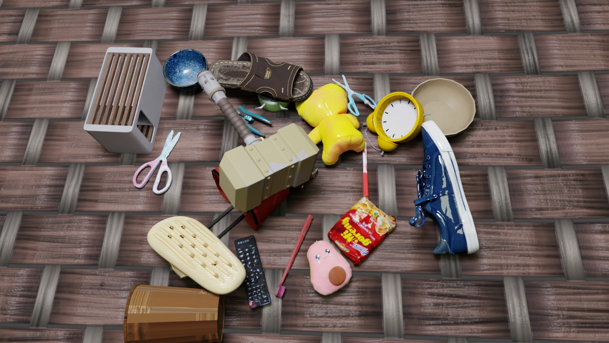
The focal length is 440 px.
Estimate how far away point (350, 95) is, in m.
1.031
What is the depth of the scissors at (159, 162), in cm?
105.6
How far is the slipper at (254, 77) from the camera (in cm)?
104.1
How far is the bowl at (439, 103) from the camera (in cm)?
103.6
